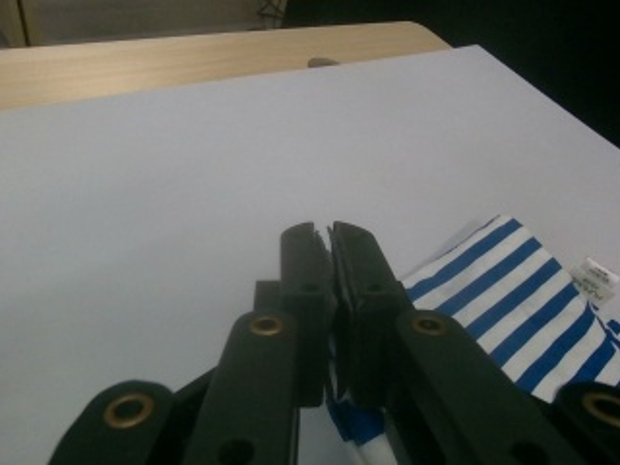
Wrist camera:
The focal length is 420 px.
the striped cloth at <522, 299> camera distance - 26.8 cm
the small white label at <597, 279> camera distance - 28.9 cm
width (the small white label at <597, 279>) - 2.9 cm
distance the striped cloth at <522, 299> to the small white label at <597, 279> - 6.9 cm
